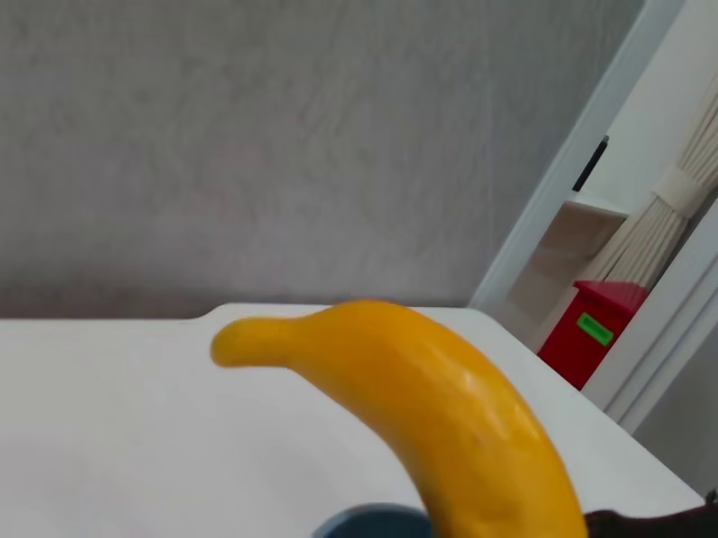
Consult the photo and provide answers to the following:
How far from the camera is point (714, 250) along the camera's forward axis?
49.58 inches

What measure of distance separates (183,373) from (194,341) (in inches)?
1.66

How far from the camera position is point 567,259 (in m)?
1.990

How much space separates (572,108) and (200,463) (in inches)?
20.68

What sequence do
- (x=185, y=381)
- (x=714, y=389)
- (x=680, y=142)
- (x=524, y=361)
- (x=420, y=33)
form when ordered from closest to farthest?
(x=185, y=381)
(x=420, y=33)
(x=524, y=361)
(x=714, y=389)
(x=680, y=142)

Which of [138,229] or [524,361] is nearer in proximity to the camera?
[138,229]

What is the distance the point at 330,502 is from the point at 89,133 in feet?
0.900

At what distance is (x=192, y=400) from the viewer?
1.429 ft

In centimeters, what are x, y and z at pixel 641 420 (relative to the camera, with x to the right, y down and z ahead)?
(57.0, 29.4, 135.9)

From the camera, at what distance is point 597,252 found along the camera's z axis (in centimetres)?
198.3

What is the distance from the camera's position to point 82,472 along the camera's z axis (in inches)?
13.78

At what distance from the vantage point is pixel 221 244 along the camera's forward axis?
54.4 centimetres

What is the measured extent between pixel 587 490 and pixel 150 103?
0.440 metres

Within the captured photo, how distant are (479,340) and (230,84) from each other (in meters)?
0.398

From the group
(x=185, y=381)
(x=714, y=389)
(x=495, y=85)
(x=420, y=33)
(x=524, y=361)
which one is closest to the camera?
(x=185, y=381)

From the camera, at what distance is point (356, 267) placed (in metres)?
0.657

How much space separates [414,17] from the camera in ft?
1.697

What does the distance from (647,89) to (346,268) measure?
63.01 inches

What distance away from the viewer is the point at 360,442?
1.563 ft

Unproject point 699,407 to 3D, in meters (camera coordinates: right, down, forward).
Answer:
(0.679, 0.265, 1.348)

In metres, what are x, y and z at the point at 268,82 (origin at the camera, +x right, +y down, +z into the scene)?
(-0.058, -0.133, 0.481)

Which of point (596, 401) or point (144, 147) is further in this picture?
point (596, 401)

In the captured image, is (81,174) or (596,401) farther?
(596,401)
